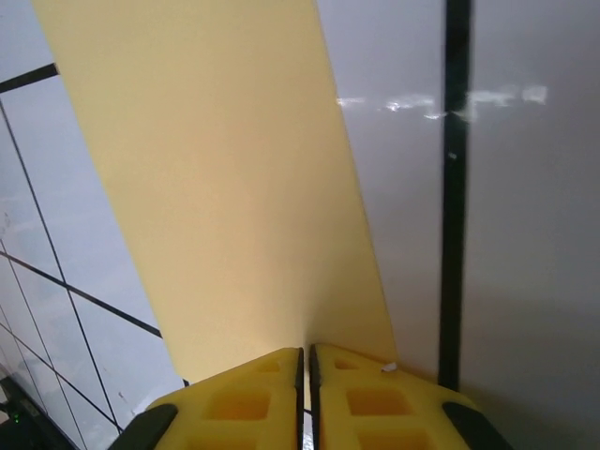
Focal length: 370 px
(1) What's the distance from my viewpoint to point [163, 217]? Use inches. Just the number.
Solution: 4.5
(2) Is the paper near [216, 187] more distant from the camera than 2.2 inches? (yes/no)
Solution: yes
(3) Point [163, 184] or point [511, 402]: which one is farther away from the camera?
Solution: point [163, 184]
